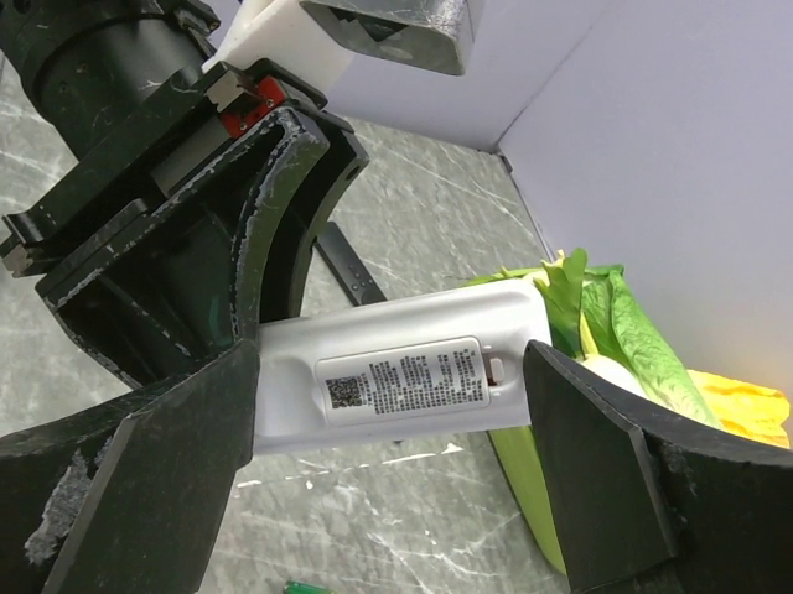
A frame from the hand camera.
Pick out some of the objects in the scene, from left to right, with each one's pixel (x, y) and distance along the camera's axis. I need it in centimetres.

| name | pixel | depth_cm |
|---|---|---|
| green leafy vegetable | [561, 292] | 45.1 |
| green leafy vegetable | [597, 295] | 52.0 |
| green leafy vegetable | [663, 378] | 47.4 |
| yellow cloth | [745, 410] | 50.7 |

